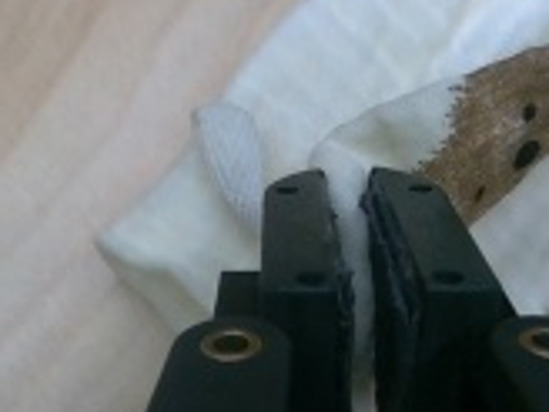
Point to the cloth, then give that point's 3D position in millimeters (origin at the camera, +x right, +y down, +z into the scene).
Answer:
[520, 128], at (43, -13, 127)

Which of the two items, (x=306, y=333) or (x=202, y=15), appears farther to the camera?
(x=202, y=15)

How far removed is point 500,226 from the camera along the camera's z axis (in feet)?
0.428

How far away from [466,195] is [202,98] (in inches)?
2.35

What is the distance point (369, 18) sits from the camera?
0.508ft

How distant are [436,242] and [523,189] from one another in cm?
5.4

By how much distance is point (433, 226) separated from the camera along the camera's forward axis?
92 mm

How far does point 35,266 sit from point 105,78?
43 mm

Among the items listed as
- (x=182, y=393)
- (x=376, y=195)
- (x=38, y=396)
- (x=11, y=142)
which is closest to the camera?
(x=182, y=393)

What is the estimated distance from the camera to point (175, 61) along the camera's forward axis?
0.514 ft

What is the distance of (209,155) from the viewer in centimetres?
13.7

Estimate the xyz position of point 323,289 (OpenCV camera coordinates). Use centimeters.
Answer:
(0.5, 0.9, 8.0)

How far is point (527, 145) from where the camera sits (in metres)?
0.129

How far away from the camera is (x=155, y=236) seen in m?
0.133

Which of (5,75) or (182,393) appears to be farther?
(5,75)

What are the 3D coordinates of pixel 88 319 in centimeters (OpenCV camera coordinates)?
(-3.4, 2.1, 13.5)

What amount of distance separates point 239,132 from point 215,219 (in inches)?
0.73

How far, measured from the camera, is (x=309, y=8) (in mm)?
161
